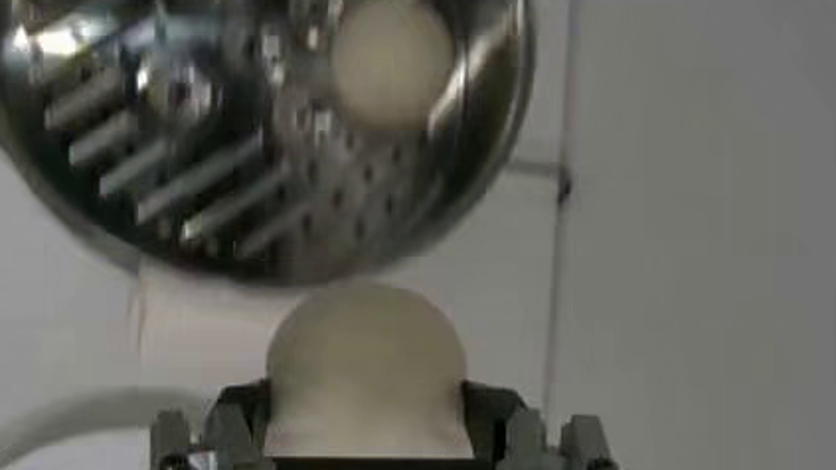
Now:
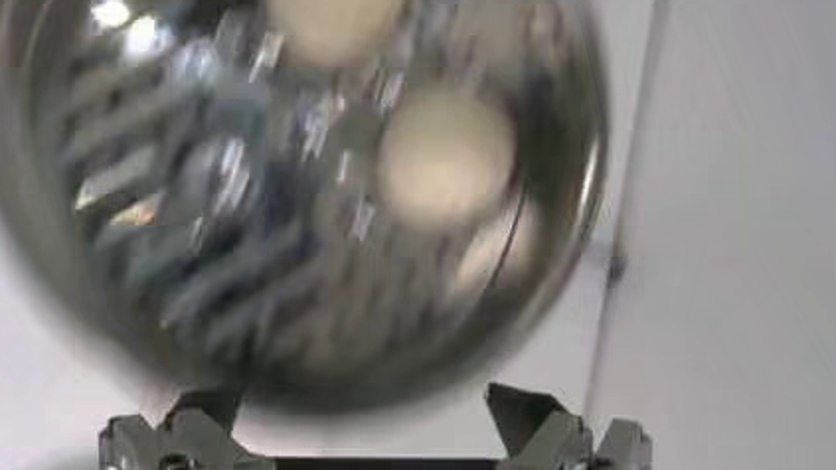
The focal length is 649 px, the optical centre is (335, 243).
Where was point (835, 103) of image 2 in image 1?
[739, 44]
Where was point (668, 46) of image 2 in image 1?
out of view
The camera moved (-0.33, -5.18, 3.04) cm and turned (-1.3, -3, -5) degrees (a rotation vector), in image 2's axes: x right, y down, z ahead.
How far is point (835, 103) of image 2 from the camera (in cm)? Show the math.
Match in image 1: (739, 44)
Lens distortion: small
Without the rotation = (739, 44) rotated by (1.3, 3, 5) degrees = (808, 59)
Shift in y = 59 - 103 = -44 px
Pixels from centre = 59 - 243 = -184 px
Depth = (focal length * move down - pixels from centre * move ahead) / shift = (649 * (-5.18) - (-184) * 3.04) / (-44) = (-3361.82 - (-559.36)) / (-44) = -2802.46 / (-44) = 63.7 cm
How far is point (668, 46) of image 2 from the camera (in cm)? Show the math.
Match in image 1: out of view, so can't triangulate
Depth ≈ 58.0 cm
